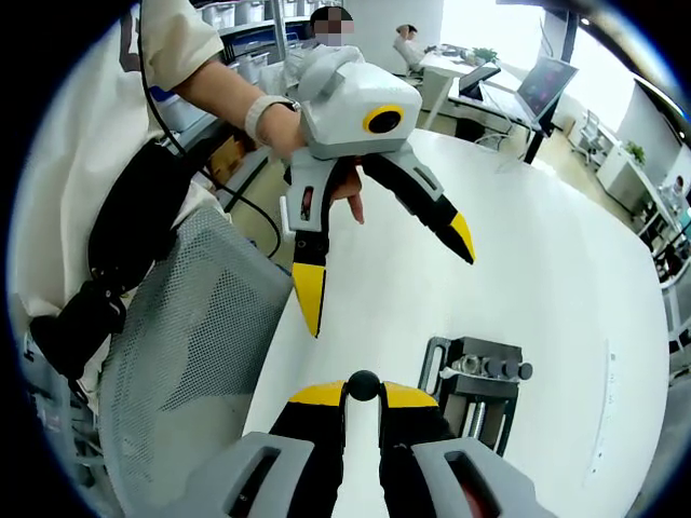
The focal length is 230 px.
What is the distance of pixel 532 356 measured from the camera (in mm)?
234

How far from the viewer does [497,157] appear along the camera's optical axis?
1.472 feet

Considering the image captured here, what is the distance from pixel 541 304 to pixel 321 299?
1.087 ft

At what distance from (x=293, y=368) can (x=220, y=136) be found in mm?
1717

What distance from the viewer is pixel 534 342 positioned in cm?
24.3

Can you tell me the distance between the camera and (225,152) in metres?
1.19

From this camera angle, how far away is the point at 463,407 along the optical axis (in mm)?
195

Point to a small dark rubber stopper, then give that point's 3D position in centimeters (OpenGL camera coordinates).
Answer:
[364, 384], at (0.4, -6.2, -11.8)

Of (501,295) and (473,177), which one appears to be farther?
(473,177)

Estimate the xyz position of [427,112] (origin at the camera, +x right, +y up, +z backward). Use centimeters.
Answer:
(78.0, 178.6, -199.7)

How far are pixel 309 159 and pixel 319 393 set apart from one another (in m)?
0.15

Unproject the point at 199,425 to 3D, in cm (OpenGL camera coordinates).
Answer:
(-20.9, -20.2, -20.0)

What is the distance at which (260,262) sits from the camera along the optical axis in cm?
26.7

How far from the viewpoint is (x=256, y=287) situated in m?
0.27

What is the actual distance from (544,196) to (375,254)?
451mm

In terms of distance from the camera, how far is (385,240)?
0.33 metres

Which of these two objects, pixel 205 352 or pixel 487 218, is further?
pixel 487 218

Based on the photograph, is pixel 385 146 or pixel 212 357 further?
pixel 212 357
